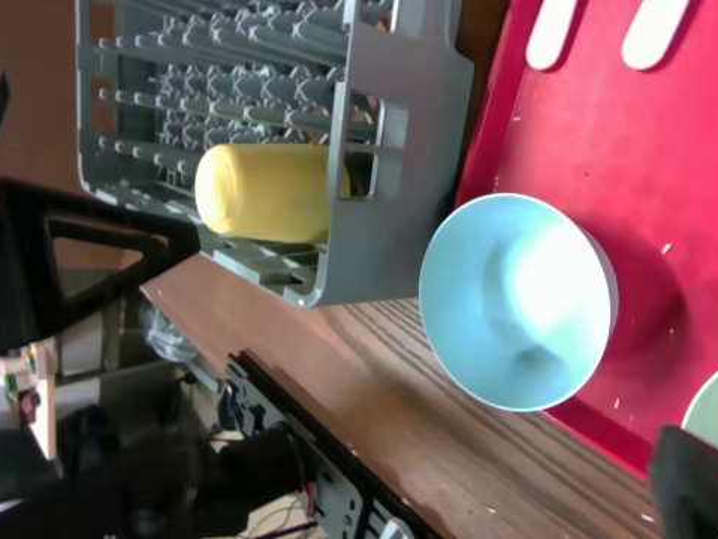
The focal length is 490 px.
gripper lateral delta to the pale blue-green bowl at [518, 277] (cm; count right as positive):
+5.9
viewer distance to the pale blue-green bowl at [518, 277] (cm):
30.7
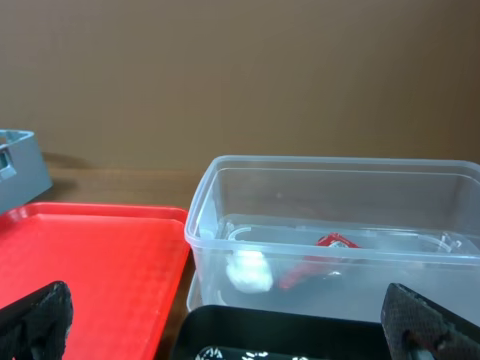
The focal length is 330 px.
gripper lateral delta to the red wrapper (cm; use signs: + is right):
+6.5
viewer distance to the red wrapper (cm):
26.0
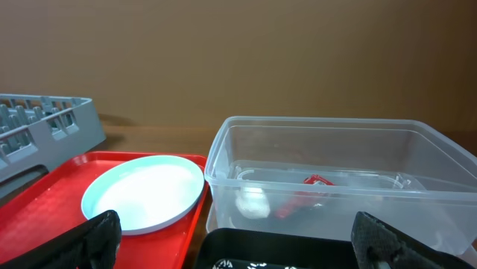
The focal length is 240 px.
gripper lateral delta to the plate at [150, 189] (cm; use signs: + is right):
-14.5
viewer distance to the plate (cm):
40.0
